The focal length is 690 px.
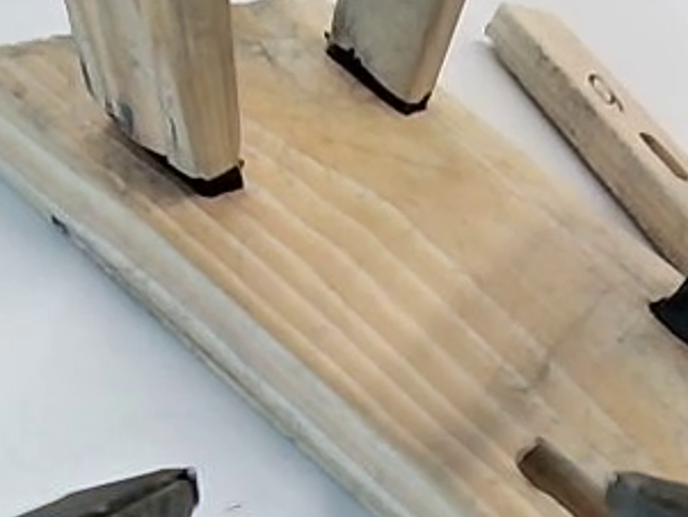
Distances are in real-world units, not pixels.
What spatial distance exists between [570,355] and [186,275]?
4.06 inches

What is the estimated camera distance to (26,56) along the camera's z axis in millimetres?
206

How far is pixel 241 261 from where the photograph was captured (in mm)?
174

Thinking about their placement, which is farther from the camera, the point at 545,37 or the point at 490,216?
the point at 545,37

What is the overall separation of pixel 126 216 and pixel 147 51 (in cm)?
3.6

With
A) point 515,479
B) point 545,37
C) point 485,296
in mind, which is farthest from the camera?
point 545,37

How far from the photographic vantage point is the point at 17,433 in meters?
0.15

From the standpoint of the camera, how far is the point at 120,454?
6.05 inches

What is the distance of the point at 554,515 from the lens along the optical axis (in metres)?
0.14

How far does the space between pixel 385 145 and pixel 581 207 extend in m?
0.07

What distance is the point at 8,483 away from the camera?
0.465 ft

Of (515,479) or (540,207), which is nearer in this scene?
(515,479)

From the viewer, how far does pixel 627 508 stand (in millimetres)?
83

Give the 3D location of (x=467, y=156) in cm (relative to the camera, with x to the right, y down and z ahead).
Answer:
(4.3, -3.3, 24.9)

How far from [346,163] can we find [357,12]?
2.23 inches

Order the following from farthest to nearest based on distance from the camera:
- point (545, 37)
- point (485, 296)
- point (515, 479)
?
1. point (545, 37)
2. point (485, 296)
3. point (515, 479)

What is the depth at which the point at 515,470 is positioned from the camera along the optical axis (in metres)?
0.15

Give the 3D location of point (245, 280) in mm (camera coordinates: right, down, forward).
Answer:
(-23, 6, 171)

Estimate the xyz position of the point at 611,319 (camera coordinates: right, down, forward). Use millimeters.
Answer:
(80, 18, 205)

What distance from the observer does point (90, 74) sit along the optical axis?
19.3 cm

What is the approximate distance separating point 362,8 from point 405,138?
4.2 centimetres

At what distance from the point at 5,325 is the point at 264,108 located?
0.329 feet

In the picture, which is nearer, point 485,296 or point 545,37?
point 485,296
